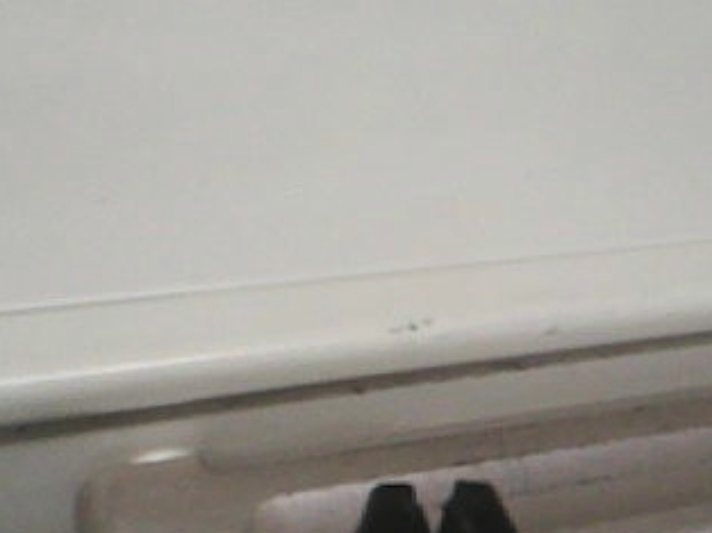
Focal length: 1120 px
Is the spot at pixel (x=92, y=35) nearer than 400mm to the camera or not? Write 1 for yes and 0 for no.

1

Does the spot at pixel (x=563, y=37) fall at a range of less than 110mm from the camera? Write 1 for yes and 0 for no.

0

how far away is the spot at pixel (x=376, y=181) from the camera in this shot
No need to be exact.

167mm

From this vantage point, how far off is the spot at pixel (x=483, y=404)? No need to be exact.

151mm

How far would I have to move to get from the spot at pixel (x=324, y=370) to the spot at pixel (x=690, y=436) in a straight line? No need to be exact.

52mm

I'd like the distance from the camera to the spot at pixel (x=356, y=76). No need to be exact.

194mm

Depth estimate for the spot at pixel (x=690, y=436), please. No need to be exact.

150mm

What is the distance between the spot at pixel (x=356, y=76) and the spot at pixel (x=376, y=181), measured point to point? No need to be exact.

34mm

